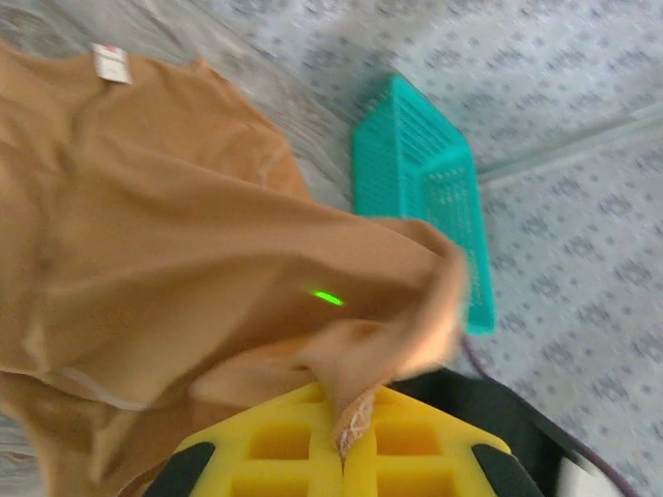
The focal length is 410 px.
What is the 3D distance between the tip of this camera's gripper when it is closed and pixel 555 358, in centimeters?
70.1

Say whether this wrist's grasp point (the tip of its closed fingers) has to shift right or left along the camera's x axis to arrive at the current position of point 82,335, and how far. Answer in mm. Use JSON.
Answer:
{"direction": "left", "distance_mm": 163}

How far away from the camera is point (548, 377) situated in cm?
67.4

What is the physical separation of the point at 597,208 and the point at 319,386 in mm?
760

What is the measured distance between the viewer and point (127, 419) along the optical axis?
9.43 inches

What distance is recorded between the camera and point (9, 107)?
0.913 ft

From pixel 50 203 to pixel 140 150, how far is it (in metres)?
0.074

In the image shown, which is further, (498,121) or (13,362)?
(498,121)

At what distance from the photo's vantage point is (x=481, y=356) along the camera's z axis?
75.5 centimetres

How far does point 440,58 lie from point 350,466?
0.601 m

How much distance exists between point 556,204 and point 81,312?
2.459 feet

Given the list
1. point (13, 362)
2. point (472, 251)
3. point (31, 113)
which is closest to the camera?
point (13, 362)

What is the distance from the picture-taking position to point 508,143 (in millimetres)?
755

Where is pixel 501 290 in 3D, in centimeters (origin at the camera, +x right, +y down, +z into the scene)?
(31.1, 7.8, 76.2)

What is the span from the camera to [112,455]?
23.7 centimetres

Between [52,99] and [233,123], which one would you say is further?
[233,123]

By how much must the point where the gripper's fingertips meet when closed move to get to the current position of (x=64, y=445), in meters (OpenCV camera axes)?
(-0.169, 0.086, 0.155)

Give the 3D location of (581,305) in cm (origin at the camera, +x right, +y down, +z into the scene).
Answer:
(40.6, 9.4, 66.8)

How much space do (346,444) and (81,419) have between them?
25.8cm

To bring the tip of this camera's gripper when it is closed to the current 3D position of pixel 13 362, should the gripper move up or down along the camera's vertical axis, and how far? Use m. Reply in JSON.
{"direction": "down", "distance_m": 0.033}

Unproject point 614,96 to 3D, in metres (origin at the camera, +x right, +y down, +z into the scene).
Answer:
(0.441, -0.242, 0.637)

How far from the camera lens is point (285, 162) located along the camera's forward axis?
0.463 meters

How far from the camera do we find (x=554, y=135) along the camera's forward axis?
729 millimetres

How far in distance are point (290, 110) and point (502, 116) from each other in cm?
37.1

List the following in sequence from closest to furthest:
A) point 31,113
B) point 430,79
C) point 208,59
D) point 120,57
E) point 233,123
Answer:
point 31,113 < point 120,57 < point 233,123 < point 208,59 < point 430,79

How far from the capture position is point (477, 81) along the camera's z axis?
603 mm
